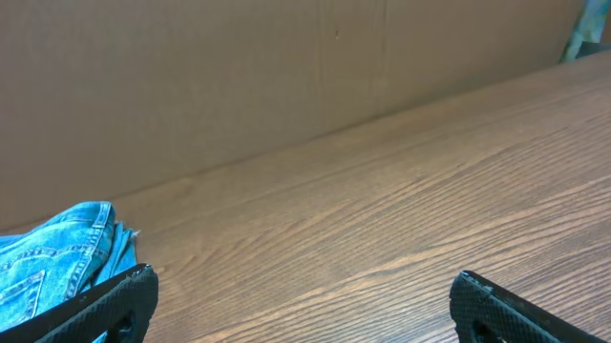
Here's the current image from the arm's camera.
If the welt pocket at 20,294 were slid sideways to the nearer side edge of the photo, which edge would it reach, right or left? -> Left.
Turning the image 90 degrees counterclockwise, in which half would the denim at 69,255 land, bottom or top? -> Bottom.
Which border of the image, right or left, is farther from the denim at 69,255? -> Right.
